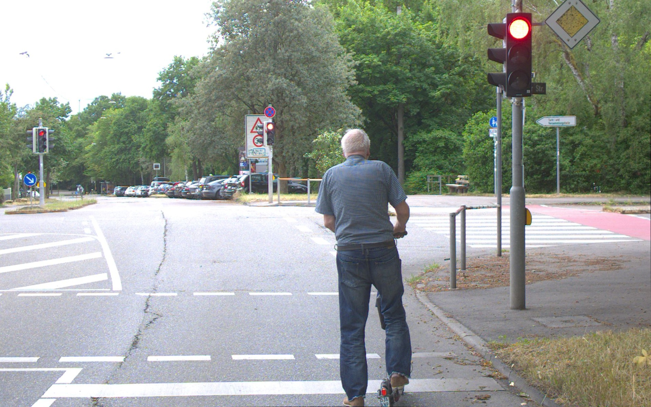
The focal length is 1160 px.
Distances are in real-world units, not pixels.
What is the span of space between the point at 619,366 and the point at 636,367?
132 millimetres

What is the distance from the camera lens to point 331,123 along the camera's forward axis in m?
52.0

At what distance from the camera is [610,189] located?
43.9 metres

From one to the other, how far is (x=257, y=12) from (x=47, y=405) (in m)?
46.2

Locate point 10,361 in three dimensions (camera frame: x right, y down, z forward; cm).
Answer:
(-256, 131, 949)

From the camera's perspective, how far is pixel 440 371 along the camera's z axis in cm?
903

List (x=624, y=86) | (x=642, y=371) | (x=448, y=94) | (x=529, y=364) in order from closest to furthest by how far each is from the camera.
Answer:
(x=642, y=371) < (x=529, y=364) < (x=624, y=86) < (x=448, y=94)

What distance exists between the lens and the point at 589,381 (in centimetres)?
721

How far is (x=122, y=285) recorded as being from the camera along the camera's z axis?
15.3 metres

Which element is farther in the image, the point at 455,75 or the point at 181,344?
the point at 455,75

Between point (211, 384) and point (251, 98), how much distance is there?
47163 millimetres

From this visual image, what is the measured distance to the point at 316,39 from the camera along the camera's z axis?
2044 inches

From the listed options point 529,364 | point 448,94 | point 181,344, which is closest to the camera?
point 529,364

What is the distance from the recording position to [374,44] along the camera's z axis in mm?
61545

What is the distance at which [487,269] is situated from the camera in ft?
57.5

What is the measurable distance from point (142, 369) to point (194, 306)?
13.8 feet

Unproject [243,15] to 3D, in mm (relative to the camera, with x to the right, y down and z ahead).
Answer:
(-3732, -8538, 54391)

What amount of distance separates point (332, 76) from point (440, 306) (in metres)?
39.0

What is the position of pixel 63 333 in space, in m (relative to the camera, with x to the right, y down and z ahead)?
(-2.46, 1.26, 11.00)

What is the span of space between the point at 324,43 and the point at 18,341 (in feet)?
142

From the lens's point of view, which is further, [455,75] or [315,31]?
[455,75]

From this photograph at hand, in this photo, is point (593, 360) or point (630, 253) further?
point (630, 253)

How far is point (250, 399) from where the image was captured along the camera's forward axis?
798cm
